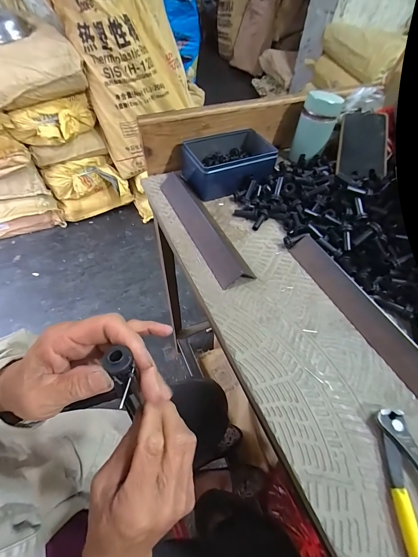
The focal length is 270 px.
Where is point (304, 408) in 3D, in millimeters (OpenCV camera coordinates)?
(97, 131, 273)

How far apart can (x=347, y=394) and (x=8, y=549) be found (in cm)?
31.5

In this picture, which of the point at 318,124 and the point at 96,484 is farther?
the point at 318,124

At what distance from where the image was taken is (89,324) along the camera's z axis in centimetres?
18.3

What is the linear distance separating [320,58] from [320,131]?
2359 mm

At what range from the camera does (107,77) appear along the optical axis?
115.9 cm

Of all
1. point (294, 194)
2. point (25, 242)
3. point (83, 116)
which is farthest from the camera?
point (25, 242)

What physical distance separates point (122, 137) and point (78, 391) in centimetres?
146.4

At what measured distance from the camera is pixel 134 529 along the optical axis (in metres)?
0.168

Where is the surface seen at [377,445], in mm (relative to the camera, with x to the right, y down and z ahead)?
(160, 159, 256)

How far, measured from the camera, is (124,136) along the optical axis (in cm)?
135.1

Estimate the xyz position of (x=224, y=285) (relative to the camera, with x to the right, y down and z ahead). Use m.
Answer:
(0.020, 0.009, 0.355)

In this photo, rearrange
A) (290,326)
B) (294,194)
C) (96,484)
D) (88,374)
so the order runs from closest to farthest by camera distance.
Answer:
(88,374) → (96,484) → (290,326) → (294,194)

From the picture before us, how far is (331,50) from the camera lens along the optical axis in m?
2.077

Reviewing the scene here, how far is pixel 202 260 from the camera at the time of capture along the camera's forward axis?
0.383 metres

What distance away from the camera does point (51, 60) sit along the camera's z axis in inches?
43.85

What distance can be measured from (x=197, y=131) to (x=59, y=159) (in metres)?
1.212

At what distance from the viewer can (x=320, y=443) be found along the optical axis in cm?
25.5

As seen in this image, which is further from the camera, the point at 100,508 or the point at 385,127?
the point at 385,127

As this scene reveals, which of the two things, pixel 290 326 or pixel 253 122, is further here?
pixel 253 122

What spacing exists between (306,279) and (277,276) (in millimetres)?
40

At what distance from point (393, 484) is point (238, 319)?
0.204 m

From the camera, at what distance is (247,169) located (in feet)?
1.487
